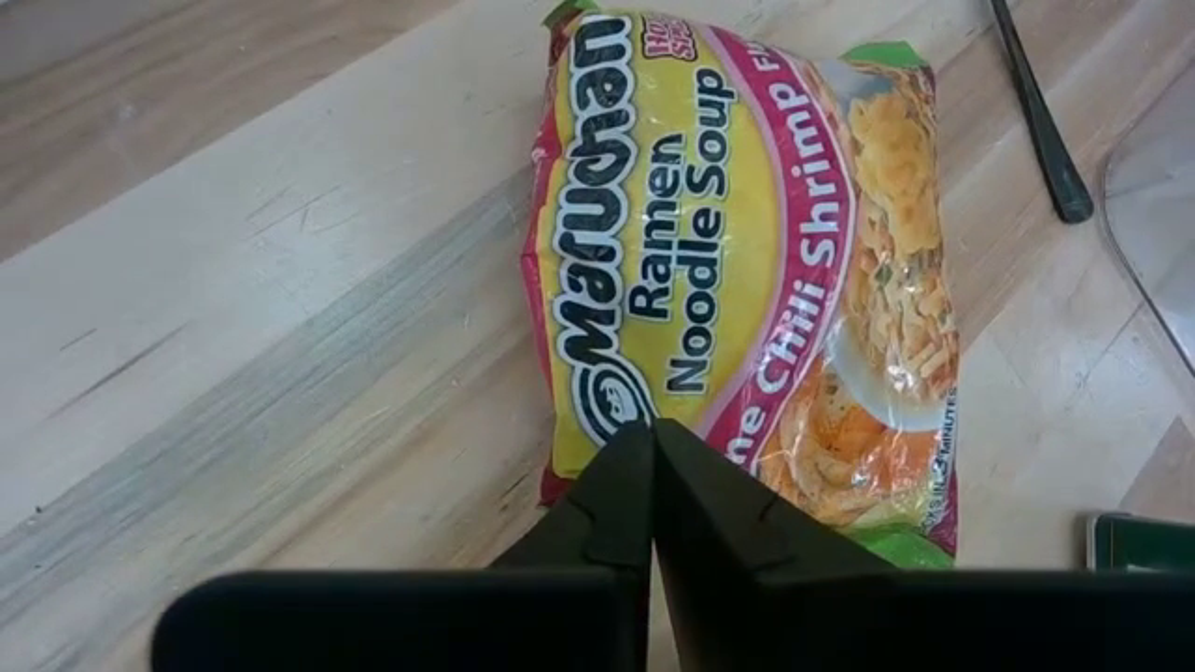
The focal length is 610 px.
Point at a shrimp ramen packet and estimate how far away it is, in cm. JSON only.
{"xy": [736, 280], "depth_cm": 12.7}
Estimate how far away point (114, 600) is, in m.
0.12
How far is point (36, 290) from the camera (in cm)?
12.3
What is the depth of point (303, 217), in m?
0.14
